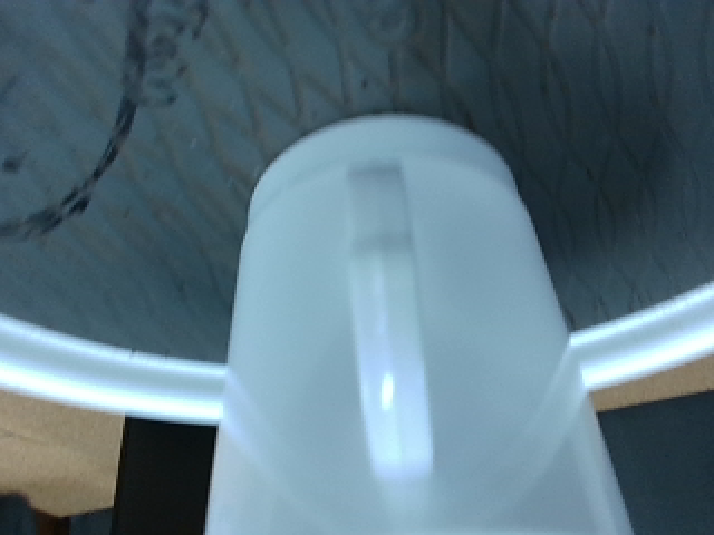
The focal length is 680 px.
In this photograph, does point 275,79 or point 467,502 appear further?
point 275,79

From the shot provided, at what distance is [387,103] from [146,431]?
47.8 centimetres

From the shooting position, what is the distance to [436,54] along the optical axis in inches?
5.10

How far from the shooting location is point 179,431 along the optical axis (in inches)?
21.22

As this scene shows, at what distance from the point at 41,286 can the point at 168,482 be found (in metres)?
0.383

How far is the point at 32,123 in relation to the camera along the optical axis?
13.6cm

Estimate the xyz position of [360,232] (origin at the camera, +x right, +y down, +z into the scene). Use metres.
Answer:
(-0.001, -0.004, 0.080)

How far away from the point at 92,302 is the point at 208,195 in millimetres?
52

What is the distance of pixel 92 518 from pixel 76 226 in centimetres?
82.4

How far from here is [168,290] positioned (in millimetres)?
181

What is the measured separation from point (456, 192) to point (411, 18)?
0.033 meters

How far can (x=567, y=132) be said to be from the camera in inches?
5.75

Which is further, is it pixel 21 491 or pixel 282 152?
pixel 21 491

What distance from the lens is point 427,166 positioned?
5.28 inches

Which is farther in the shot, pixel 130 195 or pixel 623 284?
pixel 623 284

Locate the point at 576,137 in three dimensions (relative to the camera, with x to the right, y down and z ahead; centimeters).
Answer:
(4.5, -2.8, 14.7)

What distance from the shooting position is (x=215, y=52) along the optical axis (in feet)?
0.415

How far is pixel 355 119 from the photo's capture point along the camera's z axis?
140 millimetres

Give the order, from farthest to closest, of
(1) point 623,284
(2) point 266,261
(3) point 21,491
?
(3) point 21,491 > (1) point 623,284 > (2) point 266,261

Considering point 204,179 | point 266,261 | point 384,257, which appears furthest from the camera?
point 204,179

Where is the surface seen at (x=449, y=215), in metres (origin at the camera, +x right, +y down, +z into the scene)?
(0.015, -0.010, 0.128)

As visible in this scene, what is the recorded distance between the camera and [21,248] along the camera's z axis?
0.164m

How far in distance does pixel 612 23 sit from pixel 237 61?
7.0 cm
